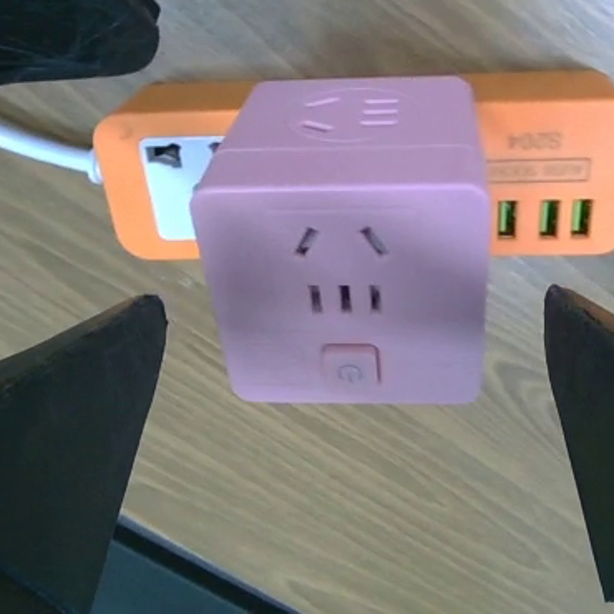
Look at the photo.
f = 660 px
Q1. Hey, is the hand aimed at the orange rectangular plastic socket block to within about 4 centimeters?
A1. nope

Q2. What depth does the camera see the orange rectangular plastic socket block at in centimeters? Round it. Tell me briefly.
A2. Somewhere near 18 centimeters.

